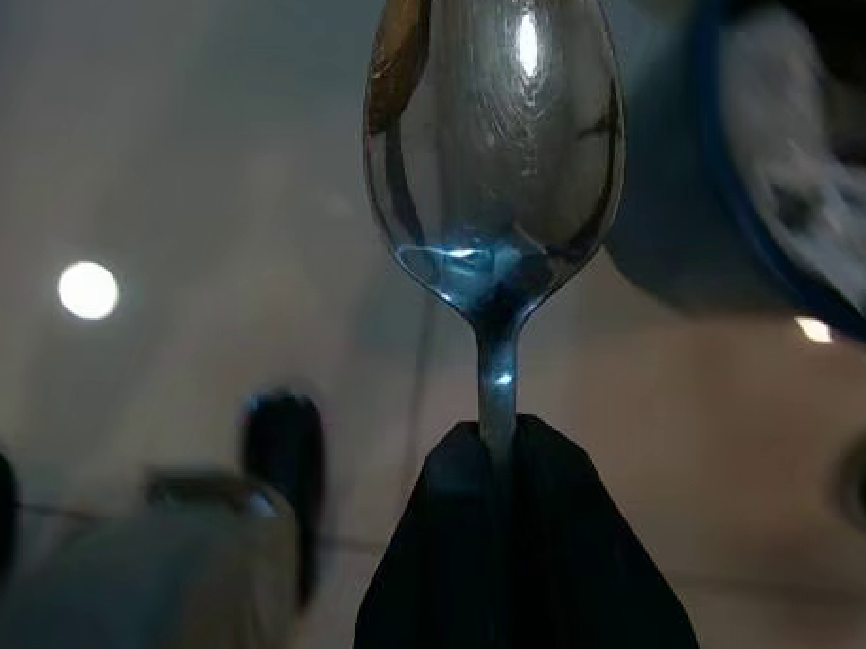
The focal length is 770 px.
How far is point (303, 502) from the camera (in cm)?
63.6
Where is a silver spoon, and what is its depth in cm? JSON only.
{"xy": [496, 110], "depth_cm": 11.5}
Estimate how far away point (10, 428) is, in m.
0.638
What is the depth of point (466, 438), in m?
0.105
